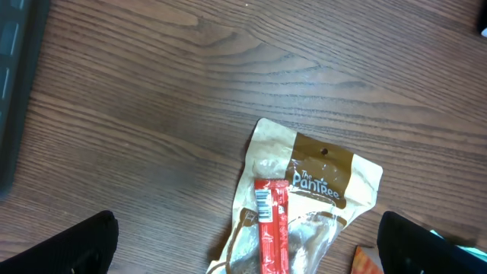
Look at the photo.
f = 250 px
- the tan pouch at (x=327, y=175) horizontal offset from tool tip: Right: 3.4 in.
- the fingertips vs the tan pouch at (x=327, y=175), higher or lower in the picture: Lower.
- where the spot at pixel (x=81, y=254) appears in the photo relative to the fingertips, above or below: Below.
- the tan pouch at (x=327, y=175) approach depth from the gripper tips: 5.6 in.
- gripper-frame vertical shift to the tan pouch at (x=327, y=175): Down: 3.0 in.
